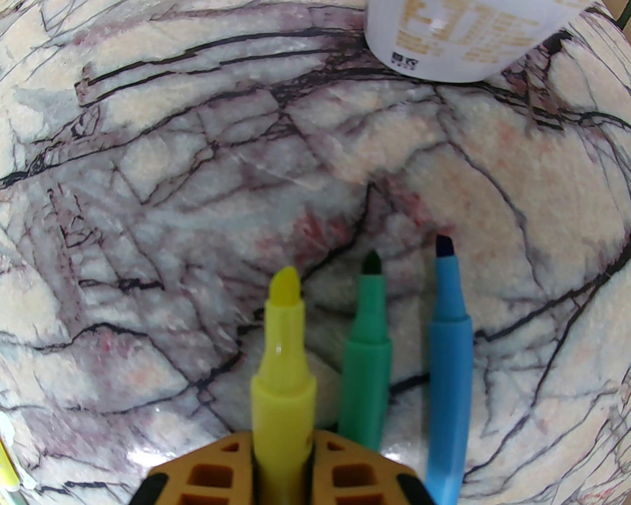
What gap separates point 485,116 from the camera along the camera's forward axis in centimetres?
10.0

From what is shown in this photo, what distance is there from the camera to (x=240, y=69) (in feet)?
0.351

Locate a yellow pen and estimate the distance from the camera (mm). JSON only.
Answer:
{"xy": [283, 345], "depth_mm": 74}

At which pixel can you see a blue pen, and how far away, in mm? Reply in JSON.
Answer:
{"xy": [445, 354], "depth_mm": 87}

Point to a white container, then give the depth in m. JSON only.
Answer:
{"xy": [443, 34], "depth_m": 0.069}

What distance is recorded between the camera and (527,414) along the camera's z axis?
0.094 m

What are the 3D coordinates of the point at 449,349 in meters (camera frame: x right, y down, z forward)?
(0.049, 0.028, 0.086)

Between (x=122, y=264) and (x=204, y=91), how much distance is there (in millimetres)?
69

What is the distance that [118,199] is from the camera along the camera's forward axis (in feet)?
0.356

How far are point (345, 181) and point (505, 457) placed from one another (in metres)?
0.133

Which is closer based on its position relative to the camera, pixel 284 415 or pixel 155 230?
pixel 284 415

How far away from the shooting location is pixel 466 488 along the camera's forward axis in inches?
3.72

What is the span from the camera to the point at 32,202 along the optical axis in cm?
11.2

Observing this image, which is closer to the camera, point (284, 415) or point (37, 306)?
point (284, 415)

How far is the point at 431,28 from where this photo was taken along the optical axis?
0.226ft

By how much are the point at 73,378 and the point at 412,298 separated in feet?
0.439

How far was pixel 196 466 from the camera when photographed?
6.4 centimetres

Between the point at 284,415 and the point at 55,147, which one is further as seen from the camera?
the point at 55,147

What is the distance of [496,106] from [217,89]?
0.108m

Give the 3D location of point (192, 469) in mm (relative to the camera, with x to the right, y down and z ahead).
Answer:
(-21, 50, 63)

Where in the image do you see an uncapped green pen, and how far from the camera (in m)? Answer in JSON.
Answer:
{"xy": [368, 345], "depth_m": 0.090}
